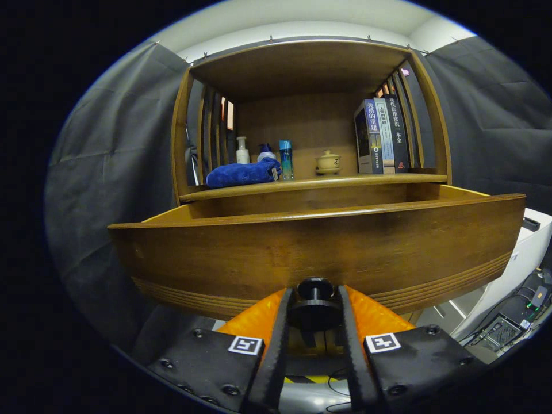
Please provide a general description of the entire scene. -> A wooden shelf unit with an open drawer stands before dark grey fabric drapes, and it holds a blue cloth, several bottles, a small lidded pot and some upright books. In the foreground, a gripper with black and orange fingers is positioned at the dark knob on the drawer front.
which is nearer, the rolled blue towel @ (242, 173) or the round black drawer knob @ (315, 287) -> the round black drawer knob
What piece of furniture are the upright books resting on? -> A wooden shelf.
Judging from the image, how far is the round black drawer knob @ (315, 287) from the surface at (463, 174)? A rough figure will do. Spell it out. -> one hundred forty-eight centimetres
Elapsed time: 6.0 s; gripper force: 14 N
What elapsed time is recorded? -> 6.0 s
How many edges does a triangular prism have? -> A triangular prism has nine edges.
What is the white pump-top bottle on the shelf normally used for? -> It is normally used for dispensing a liquid, such as soap or lotion, by pressing the pump.
